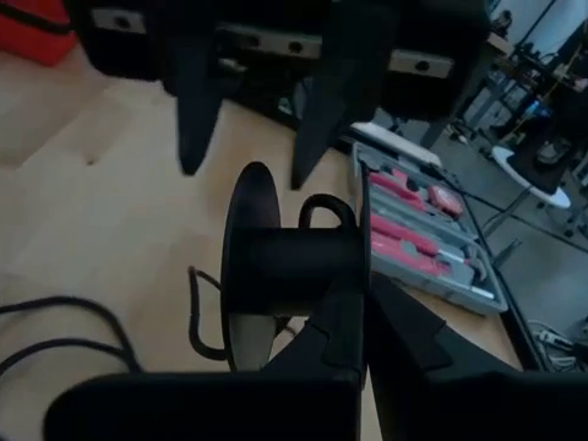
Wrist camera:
- How do the spool at column 292, row 267 and the surface at column 493, row 259 compare, which is closer to the camera?
= spool at column 292, row 267
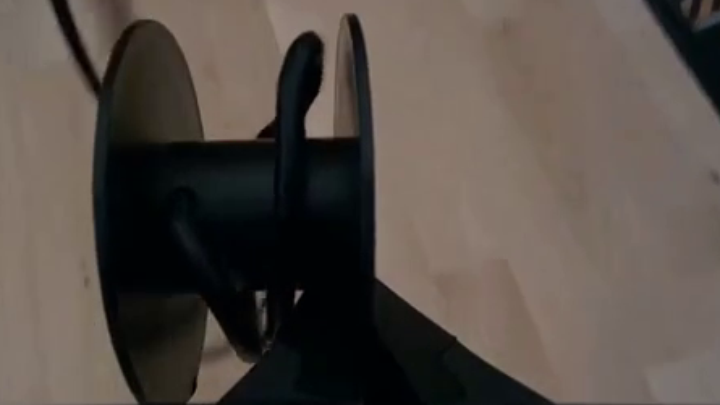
- How do the surface at column 42, row 157 and the surface at column 194, row 193 compare, which is closer to the camera?
= surface at column 194, row 193
